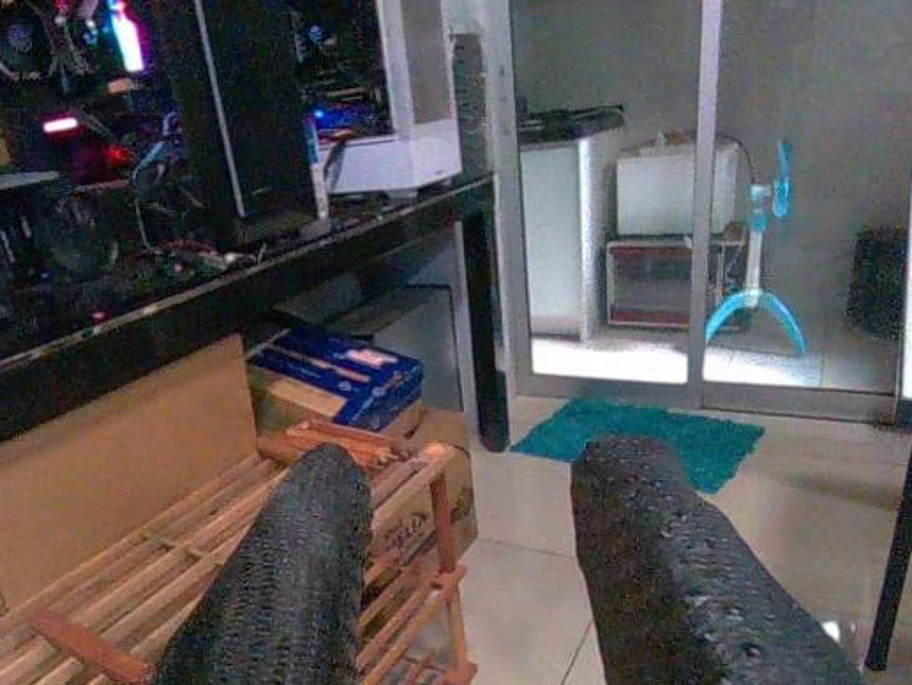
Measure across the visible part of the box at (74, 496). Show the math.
Physical size ≈ 15.9 cm
Edges: (43, 426), (98, 550)
Size in the image = sqrt((98 - 43)^2 + (550 - 426)^2) = 136 px
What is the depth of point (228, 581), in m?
0.071
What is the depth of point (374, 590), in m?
1.043
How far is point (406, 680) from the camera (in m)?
1.100
